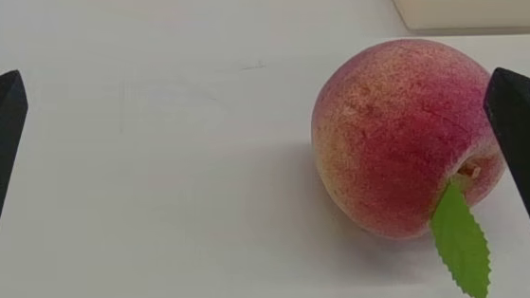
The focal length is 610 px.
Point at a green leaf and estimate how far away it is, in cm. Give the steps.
Position in the image: (462, 242)
Edge pixels: (440, 201), (486, 295)
Apparent size = sqrt((486 - 440)^2 + (295 - 201)^2) = 105 px
True size: about 3.5 cm
Depth = focal length * true size / apparent size = 610 * 3.5 / 105 = 20.3 cm
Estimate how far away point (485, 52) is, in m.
0.341
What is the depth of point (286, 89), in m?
0.319
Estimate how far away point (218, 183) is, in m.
0.269
